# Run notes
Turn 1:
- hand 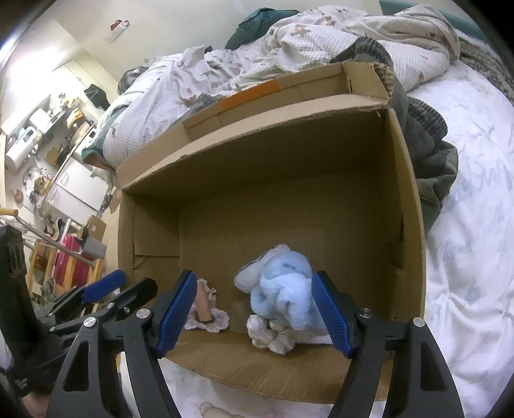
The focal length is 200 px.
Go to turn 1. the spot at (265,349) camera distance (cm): 16
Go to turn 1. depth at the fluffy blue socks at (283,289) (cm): 13
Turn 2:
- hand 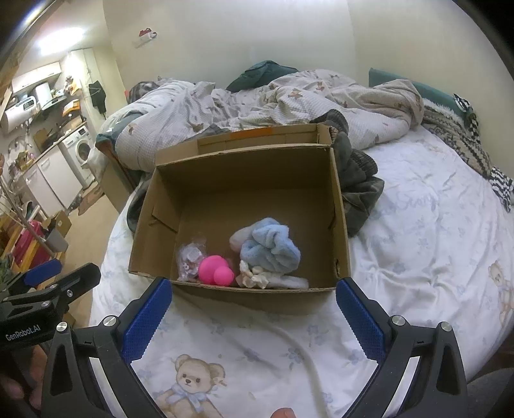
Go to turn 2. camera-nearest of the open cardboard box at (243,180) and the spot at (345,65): open cardboard box at (243,180)
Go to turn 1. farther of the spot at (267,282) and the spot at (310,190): spot at (310,190)
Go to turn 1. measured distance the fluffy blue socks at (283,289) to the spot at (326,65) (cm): 28
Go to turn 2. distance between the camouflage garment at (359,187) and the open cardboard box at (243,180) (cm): 20
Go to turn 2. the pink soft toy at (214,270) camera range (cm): 26
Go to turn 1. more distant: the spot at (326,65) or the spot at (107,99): spot at (107,99)
